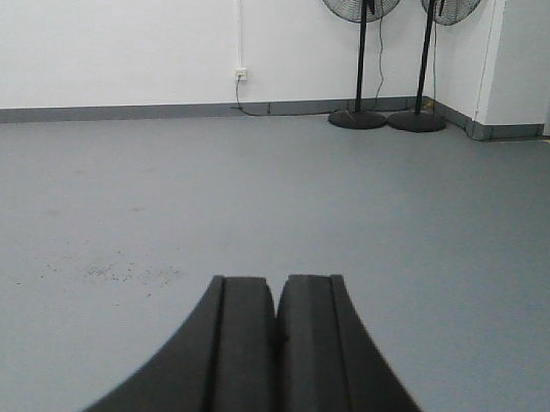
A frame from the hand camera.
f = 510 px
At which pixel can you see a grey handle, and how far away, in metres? This photo doesn't show any grey handle.
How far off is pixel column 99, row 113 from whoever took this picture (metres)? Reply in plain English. It's 3.46 m away.
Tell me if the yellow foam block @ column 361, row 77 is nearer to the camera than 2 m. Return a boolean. There isn't a yellow foam block in this view.
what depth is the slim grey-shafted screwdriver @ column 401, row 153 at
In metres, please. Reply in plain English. This image doesn't seem to have a slim grey-shafted screwdriver in it.
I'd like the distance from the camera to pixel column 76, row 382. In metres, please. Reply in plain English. Pixel column 76, row 382 sits about 1.34 m away.
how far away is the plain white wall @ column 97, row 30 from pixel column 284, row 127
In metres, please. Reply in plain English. The distance is about 1.36 m.
